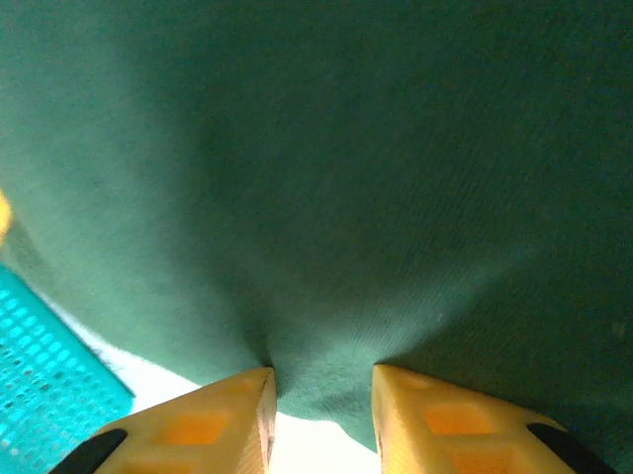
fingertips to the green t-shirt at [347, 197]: 5 centimetres.
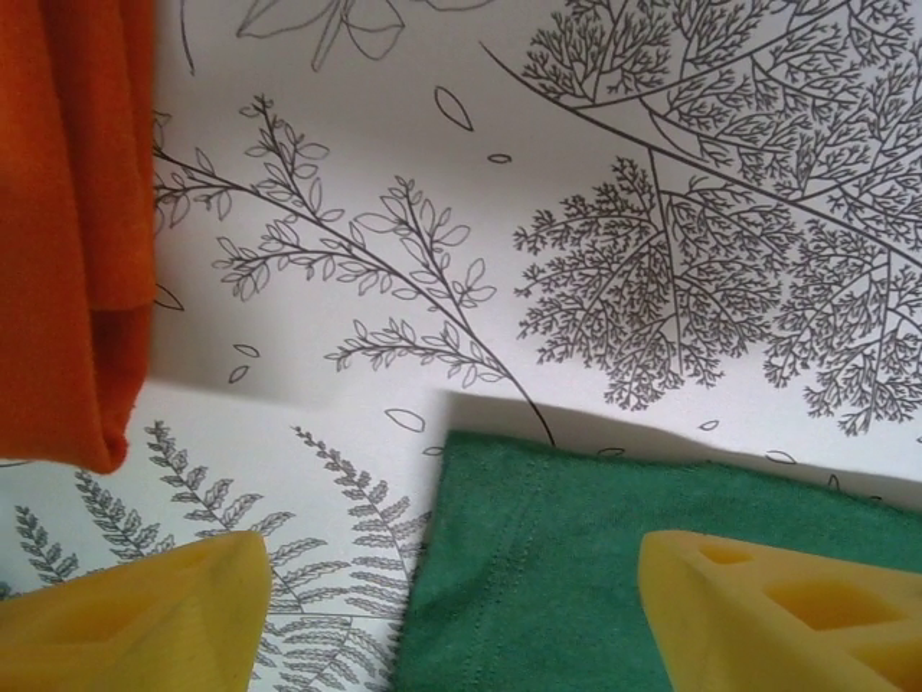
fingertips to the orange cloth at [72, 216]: 8 centimetres.
